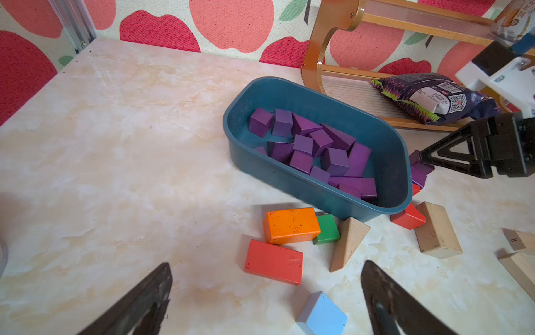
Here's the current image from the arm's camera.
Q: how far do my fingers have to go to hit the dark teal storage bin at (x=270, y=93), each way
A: Right: 0.010 m, up: 0.044 m and forward: 0.267 m.
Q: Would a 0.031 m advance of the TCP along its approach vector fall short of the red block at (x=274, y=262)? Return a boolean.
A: True
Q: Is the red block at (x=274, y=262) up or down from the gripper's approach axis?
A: Down.
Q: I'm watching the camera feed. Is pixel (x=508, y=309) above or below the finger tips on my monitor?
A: Below.
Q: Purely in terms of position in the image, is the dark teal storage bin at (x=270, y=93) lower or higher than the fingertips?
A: Higher.
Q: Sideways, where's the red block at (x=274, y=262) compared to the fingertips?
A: Right: 0.010 m.
